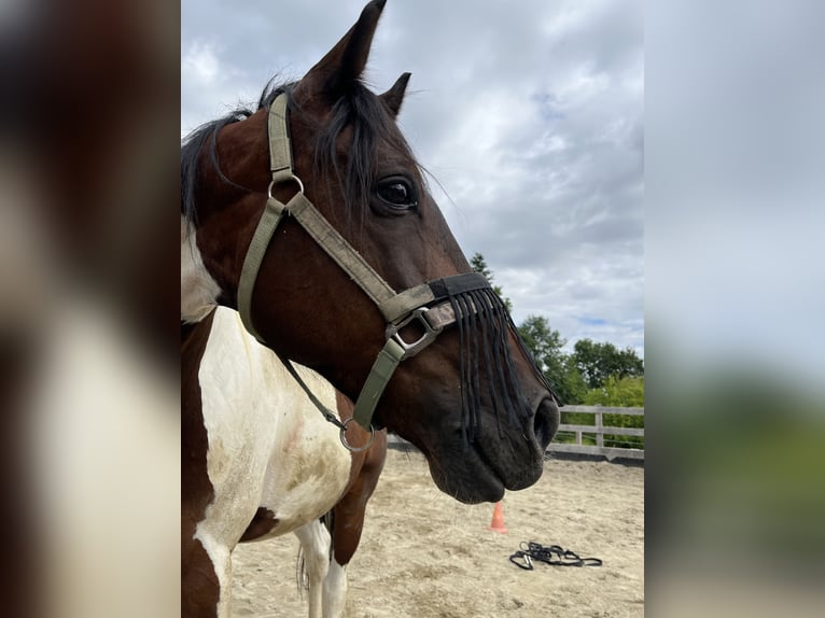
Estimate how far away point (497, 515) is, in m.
5.652
